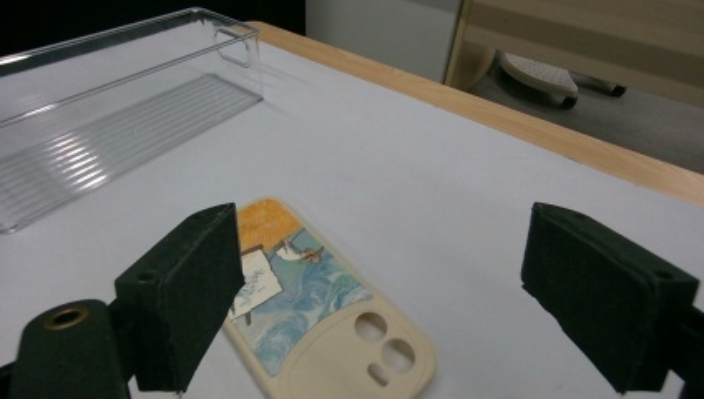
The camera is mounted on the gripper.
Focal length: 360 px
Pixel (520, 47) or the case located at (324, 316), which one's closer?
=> Comparing the case located at (324, 316) with pixel (520, 47), the nearer to the camera is the case located at (324, 316).
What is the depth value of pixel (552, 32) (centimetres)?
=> Pixel (552, 32) has a depth from the camera of 119.0 cm.
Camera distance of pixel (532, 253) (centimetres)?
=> Pixel (532, 253) is at a depth of 9.4 cm.
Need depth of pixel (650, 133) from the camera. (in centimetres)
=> Pixel (650, 133) appears at a camera distance of 153.4 cm.
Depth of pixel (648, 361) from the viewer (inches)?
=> The camera sees pixel (648, 361) at a depth of 2.6 in.
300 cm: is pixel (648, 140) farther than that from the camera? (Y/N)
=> N
